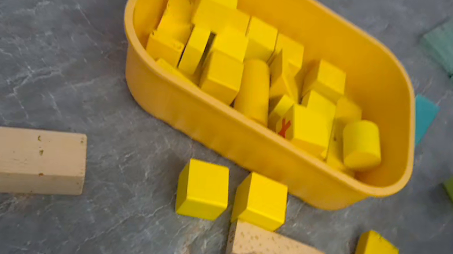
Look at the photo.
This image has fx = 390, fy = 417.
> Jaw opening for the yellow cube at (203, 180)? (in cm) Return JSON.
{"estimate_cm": 3.5}
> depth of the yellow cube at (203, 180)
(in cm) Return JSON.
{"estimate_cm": 27.3}
